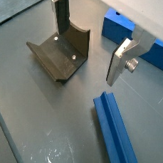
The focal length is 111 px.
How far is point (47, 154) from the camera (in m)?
0.205
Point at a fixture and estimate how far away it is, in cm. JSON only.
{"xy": [63, 52], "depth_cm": 30.3}
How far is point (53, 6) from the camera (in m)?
0.137
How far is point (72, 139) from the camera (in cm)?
21.6
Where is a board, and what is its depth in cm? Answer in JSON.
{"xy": [124, 28], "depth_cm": 28.9}
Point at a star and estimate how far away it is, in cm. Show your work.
Location: (115, 127)
Opposite edges: (103, 133), (124, 126)
Apparent span = sqrt((124 - 103)^2 + (133 - 126)^2) = 22 px
Actual span ≈ 4.0 cm
Distance = focal length * actual span / apparent span = 111 * 4.0 / 22 = 20.2 cm
